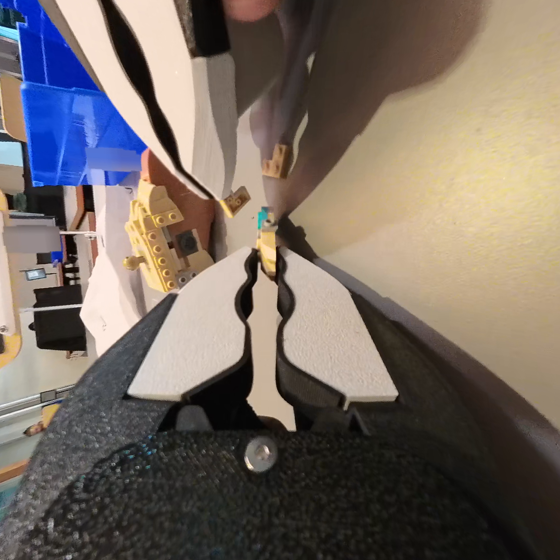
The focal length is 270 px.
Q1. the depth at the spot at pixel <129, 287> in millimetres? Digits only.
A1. 352

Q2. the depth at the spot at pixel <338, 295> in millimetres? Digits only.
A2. 96

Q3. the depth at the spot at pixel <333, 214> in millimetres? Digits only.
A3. 121

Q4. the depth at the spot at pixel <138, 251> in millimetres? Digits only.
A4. 174

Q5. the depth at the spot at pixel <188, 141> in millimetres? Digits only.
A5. 94

